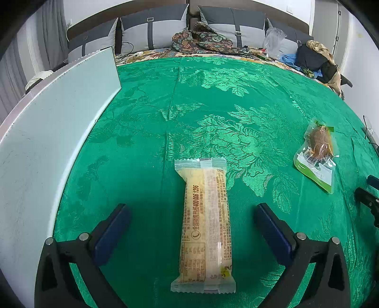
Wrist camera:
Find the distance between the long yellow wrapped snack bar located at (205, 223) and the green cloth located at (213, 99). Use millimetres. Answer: 183 mm.
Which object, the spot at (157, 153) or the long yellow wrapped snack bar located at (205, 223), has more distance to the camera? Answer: The spot at (157, 153).
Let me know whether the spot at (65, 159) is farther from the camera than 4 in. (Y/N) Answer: Y.
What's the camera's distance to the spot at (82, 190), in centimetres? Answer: 12.1 cm.
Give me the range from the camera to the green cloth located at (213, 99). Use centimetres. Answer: 21.0 cm.
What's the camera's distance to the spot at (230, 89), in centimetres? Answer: 23.3 cm.
